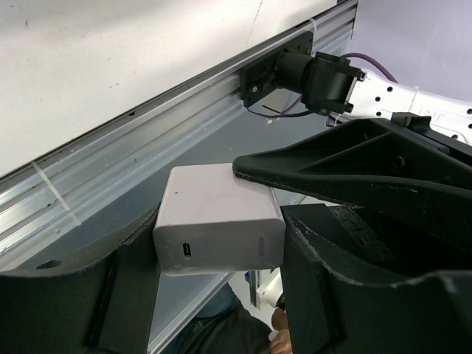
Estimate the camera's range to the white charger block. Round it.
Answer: The white charger block lies at roughly 5 inches from the camera.
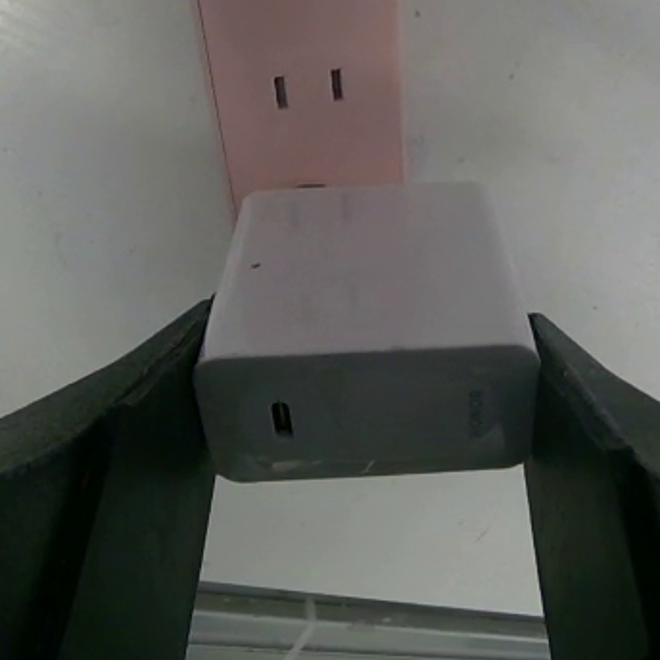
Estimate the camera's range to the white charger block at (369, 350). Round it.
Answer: The white charger block at (369, 350) lies at roughly 5 inches from the camera.
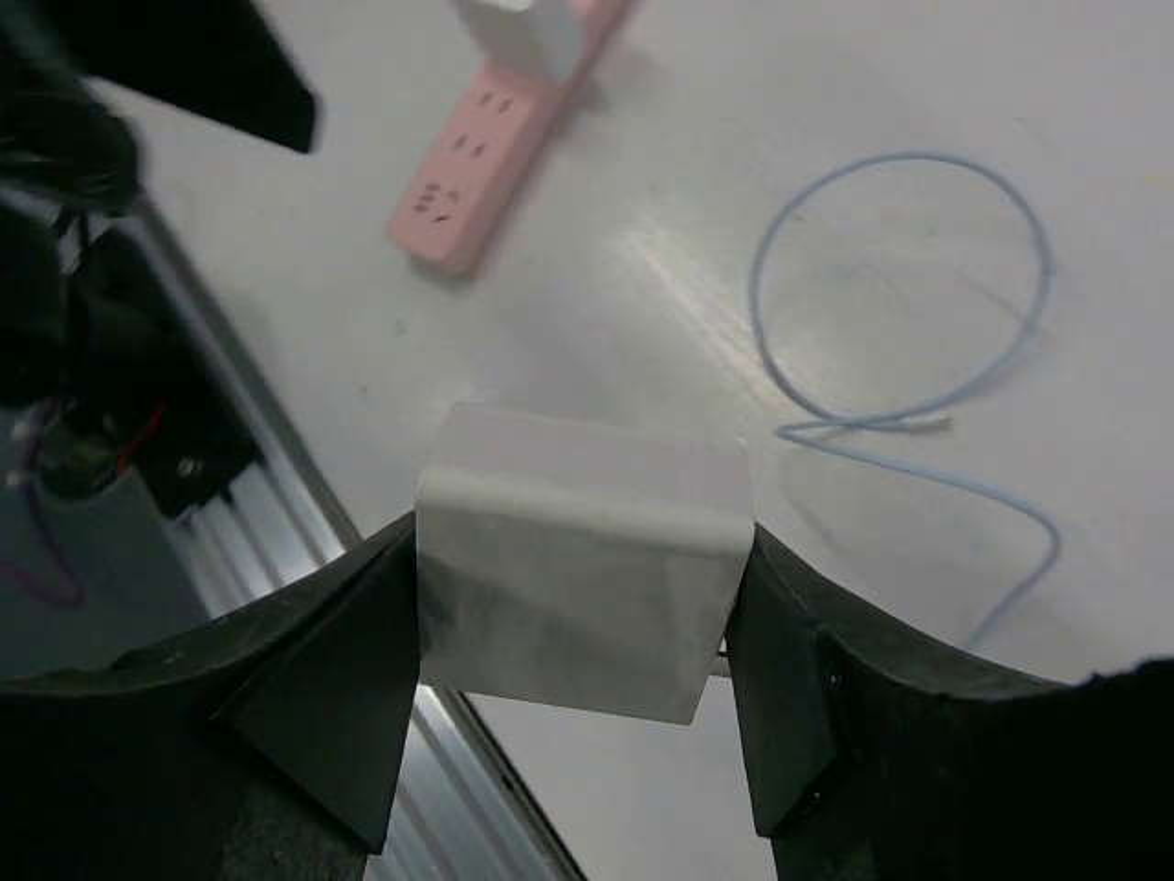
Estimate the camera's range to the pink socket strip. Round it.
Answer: The pink socket strip lies at roughly 15 inches from the camera.
